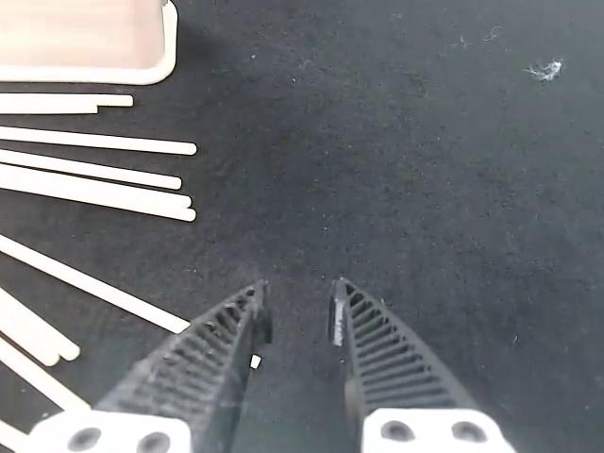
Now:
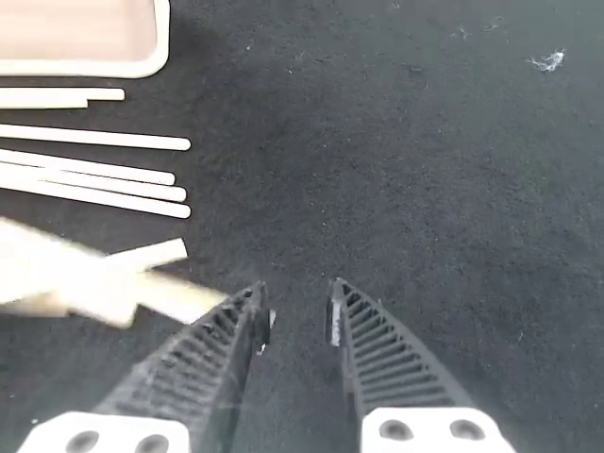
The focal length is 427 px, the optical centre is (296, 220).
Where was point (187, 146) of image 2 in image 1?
[193, 151]
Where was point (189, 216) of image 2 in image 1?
[194, 219]
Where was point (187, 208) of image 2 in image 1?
[192, 211]
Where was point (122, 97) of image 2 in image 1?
[130, 103]
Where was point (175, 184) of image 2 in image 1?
[181, 188]
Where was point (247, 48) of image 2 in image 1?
[252, 56]
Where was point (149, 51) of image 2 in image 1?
[157, 59]
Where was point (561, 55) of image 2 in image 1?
[558, 64]
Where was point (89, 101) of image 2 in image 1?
[99, 107]
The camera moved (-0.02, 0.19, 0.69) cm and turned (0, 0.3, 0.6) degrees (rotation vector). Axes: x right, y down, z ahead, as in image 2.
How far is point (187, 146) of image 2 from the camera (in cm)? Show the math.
In image 1: (193, 151)
Lens distortion: small
With the camera's turn undone = (193, 151) rotated by (0, -0.3, -0.6) degrees = (190, 152)
Parallax in y = 152 - 146 = 6 px, too small to triangulate
Depth by eye: about 21.8 cm
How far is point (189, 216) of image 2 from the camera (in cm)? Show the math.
In image 1: (194, 219)
Lens distortion: small
With the camera's turn undone = (194, 219) rotated by (0, -0.3, -0.6) degrees = (192, 220)
Parallax in y = 220 - 216 = 4 px, too small to triangulate
Depth by eye: about 20.5 cm
